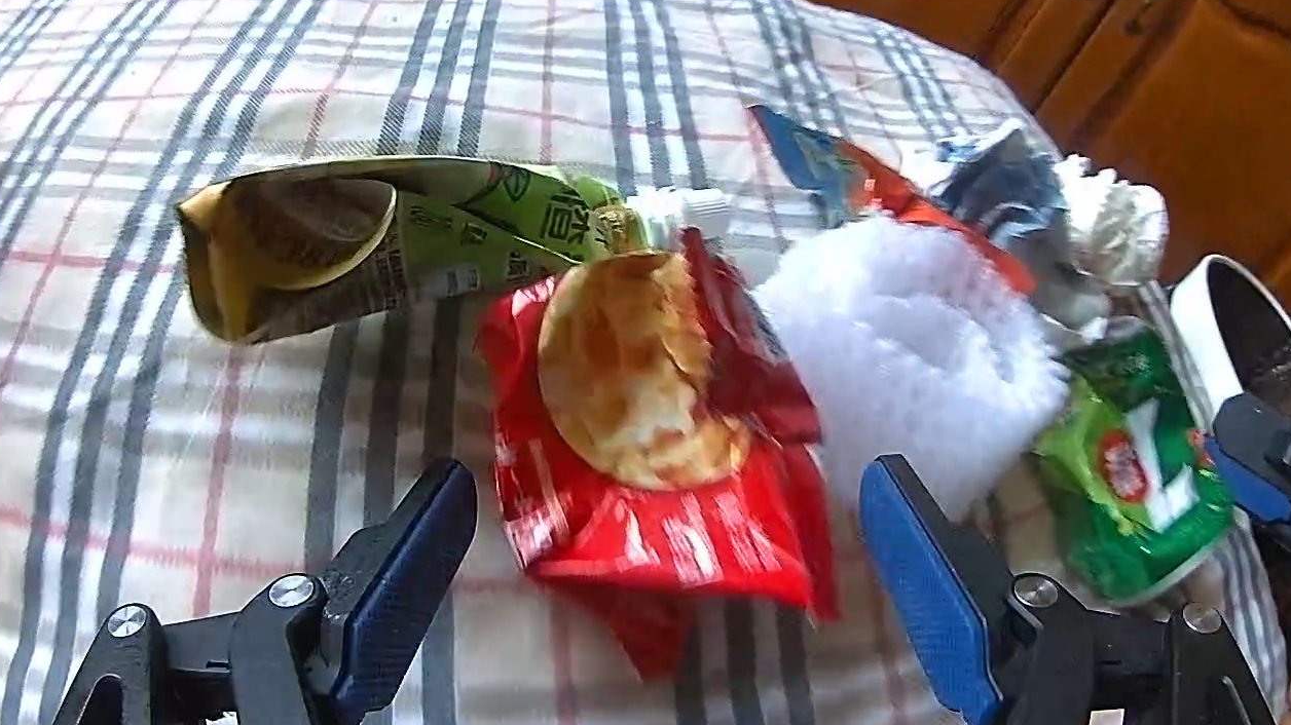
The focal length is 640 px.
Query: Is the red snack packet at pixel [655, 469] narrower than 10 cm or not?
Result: yes
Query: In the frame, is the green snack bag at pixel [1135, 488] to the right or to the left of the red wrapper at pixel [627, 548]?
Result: right
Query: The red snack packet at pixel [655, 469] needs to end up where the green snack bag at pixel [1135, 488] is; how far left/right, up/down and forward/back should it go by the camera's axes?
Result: right 14.8 cm, then down 2.7 cm, then forward 3.5 cm
